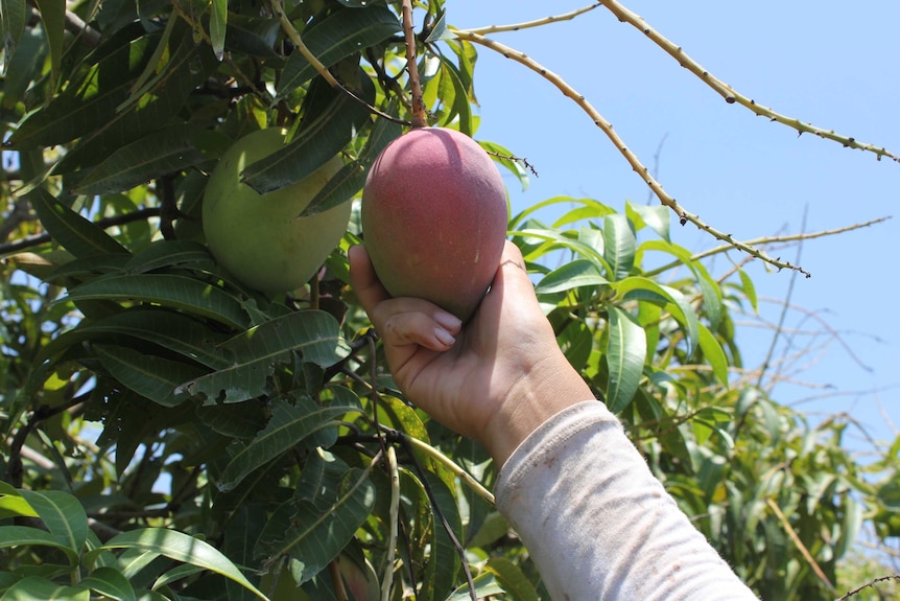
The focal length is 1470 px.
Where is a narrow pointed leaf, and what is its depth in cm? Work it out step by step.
Position in the image: (166, 295)
Edges: (72, 289), (245, 311)
Size in pixels = √((245 - 72)² + (311 - 289)²) = 174 px
True size ≈ 12.4 cm
Depth = focal length × true size / size in pixels = 1470 × 12.4 / 174 = 104.8 cm
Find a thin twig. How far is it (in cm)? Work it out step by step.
Position in the image: (625, 149)
Edges: (459, 30), (807, 275)
Size in pixels = √((807 - 459)² + (275 - 30)²) = 426 px
True size ≈ 28.1 cm
Depth = focal length × true size / size in pixels = 1470 × 28.1 / 426 = 97.0 cm
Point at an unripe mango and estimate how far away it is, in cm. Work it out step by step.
Position in the image: (435, 217)
Edges: (423, 128), (450, 311)
Size in pixels = √((450 - 423)² + (311 - 128)²) = 185 px
True size ≈ 12.1 cm
Depth = focal length × true size / size in pixels = 1470 × 12.1 / 185 = 96.1 cm
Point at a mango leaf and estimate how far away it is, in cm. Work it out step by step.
Position in the image: (147, 330)
Edges: (45, 345), (218, 339)
Size in pixels = √((218 - 45)² + (345 - 339)²) = 173 px
True size ≈ 12.5 cm
Depth = focal length × true size / size in pixels = 1470 × 12.5 / 173 = 106.2 cm
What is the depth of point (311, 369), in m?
1.090
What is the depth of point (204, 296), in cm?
105.3
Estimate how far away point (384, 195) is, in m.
0.948
